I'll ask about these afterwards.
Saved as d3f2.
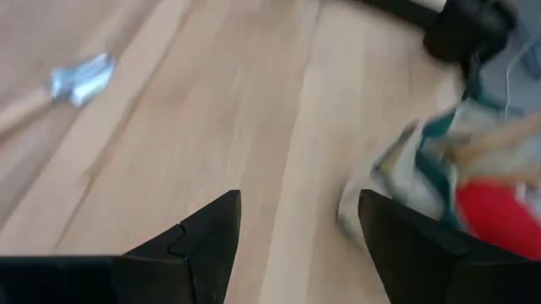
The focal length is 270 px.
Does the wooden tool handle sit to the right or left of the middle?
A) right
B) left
B
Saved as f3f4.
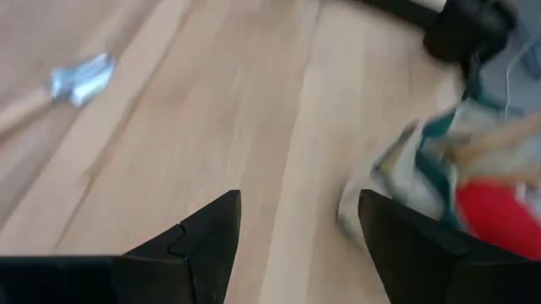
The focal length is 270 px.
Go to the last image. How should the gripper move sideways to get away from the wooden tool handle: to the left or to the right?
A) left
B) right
B
